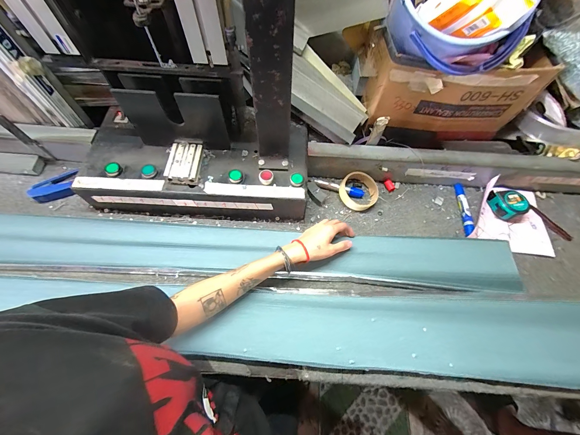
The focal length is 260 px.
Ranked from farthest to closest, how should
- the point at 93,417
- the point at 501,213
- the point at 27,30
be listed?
the point at 501,213 > the point at 27,30 > the point at 93,417

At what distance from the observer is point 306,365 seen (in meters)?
0.432

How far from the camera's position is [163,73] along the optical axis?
0.431m

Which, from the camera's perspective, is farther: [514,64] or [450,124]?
[450,124]

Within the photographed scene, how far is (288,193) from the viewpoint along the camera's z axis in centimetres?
50.6

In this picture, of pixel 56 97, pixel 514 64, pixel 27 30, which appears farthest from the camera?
pixel 56 97

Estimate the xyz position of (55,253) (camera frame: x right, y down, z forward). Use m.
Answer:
(-0.438, 0.067, 0.488)

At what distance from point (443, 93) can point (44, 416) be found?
0.682 m

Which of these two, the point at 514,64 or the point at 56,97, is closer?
the point at 514,64

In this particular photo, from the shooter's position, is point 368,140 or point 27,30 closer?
point 27,30

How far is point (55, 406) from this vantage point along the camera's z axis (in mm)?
187

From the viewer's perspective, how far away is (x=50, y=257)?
0.486m

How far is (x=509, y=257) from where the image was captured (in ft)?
1.721

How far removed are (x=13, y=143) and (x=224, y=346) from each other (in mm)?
615

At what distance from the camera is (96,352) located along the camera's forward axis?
9.47 inches

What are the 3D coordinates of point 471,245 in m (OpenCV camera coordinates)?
(0.369, 0.057, 0.532)

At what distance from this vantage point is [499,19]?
1.216 ft

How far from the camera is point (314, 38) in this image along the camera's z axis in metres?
0.590

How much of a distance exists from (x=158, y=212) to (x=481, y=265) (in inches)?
26.54

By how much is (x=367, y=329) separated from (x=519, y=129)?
615 mm

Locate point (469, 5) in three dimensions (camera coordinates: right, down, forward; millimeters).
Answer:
(253, -299, 367)

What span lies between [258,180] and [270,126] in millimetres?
104

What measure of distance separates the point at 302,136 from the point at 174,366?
47.0 centimetres
